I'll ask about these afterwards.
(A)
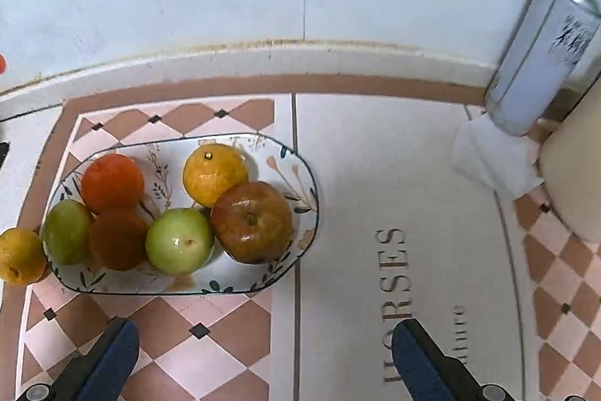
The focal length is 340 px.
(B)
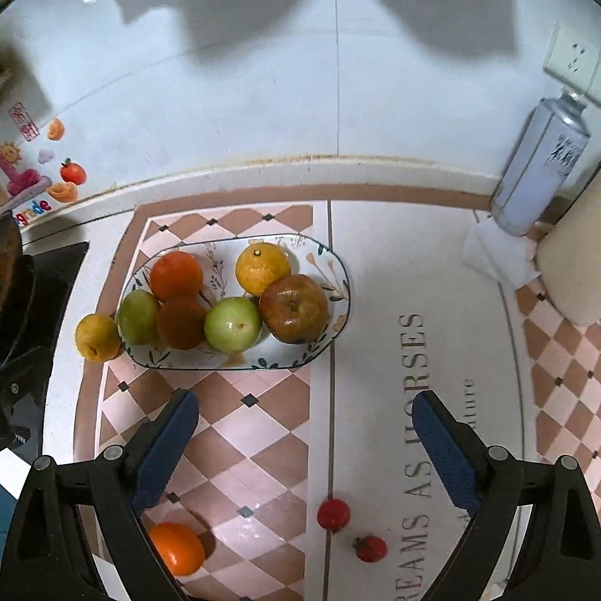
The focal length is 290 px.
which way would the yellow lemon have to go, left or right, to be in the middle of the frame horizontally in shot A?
right
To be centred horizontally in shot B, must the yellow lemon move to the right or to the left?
right
